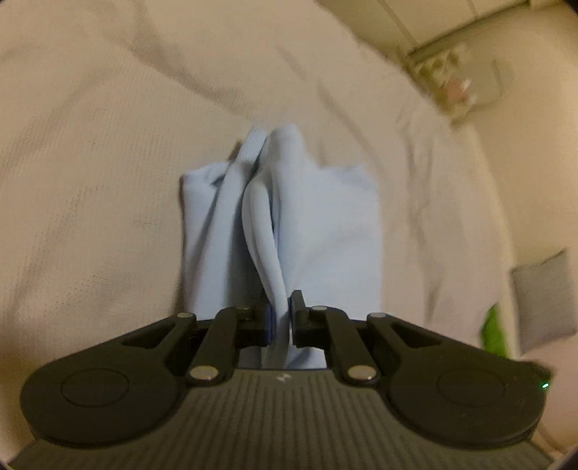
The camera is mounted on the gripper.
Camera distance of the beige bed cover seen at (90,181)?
Roughly 13.6 cm from the viewpoint.
